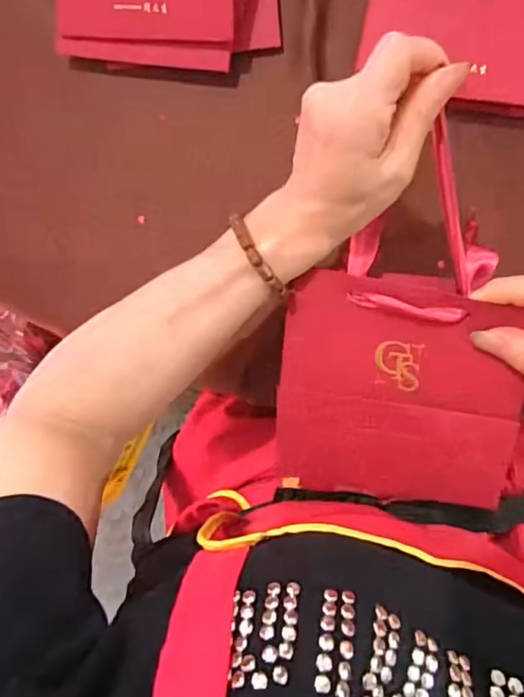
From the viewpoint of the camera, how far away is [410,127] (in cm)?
23.3

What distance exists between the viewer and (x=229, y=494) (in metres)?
0.413

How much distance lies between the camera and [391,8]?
0.346 meters

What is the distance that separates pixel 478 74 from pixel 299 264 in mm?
206

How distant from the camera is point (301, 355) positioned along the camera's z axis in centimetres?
31.1

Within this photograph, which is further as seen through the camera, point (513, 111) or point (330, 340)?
point (513, 111)

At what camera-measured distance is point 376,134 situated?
22.6 cm

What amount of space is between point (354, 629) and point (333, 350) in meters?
0.156

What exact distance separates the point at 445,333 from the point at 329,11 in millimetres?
274

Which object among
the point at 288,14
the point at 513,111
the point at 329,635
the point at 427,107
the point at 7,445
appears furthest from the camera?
the point at 288,14

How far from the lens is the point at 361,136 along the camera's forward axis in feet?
0.743

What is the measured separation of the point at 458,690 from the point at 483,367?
15.3 cm

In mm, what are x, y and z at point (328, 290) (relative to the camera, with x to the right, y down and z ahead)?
(40, -35, 296)

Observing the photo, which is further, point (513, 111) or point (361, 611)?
point (513, 111)

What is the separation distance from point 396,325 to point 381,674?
0.169 m

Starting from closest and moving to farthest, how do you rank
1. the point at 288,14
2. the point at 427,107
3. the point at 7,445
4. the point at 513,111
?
the point at 427,107 < the point at 7,445 < the point at 513,111 < the point at 288,14

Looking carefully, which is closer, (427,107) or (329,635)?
(329,635)

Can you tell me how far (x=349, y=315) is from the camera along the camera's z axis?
0.298 m

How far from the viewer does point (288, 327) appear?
12.18 inches

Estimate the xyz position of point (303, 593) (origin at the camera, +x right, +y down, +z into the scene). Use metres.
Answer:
(0.016, 0.086, 0.193)

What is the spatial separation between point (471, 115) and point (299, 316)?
0.678 ft

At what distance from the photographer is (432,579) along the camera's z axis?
223 millimetres

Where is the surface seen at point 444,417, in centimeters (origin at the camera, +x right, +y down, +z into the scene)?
(10.7, 3.9, 30.0)
